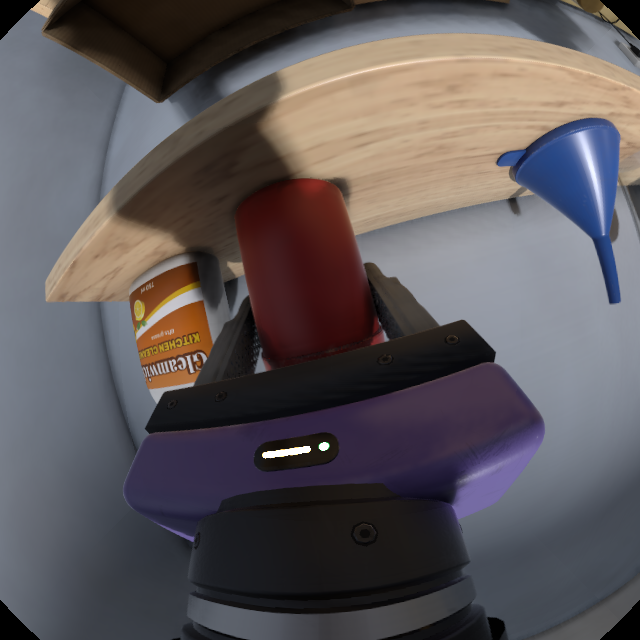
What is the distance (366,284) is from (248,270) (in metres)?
0.067

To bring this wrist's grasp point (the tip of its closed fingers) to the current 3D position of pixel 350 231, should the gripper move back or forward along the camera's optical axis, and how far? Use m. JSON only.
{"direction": "back", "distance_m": 0.043}

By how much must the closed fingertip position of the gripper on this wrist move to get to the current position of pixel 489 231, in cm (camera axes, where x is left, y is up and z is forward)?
(-18.7, 7.5, 3.6)

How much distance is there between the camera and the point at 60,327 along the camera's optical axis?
0.304 metres

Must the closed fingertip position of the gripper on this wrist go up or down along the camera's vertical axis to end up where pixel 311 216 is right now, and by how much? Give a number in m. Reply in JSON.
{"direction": "up", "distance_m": 0.034}

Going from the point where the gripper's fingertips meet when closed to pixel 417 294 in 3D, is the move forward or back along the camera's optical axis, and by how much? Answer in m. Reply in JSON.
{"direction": "forward", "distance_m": 0.062}

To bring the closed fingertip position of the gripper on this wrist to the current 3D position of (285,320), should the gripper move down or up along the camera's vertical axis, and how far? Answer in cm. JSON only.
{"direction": "down", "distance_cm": 2.0}

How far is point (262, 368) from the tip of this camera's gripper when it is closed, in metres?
0.151

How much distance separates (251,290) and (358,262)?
62 mm

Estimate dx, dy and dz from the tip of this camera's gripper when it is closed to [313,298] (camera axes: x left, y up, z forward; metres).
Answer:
(-0.003, -0.009, -0.062)

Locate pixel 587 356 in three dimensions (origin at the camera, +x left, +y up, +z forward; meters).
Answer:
(-0.325, -0.044, 0.186)

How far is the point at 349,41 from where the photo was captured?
23.9 centimetres

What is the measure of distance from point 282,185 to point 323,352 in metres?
0.104

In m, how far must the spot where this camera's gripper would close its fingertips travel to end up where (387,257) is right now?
0.112

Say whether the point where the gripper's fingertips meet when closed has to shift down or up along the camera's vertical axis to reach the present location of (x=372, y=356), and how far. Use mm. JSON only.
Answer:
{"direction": "down", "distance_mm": 30}

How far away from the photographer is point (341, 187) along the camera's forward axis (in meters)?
0.150

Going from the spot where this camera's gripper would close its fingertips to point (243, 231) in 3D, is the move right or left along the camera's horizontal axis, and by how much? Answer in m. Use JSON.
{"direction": "left", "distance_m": 0.038}

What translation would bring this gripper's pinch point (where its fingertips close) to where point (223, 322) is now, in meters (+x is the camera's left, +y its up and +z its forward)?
(0.067, -0.021, 0.002)

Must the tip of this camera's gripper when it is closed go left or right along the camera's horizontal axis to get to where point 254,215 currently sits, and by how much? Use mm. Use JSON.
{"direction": "left", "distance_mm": 30}

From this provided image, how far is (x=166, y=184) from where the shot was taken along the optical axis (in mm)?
94
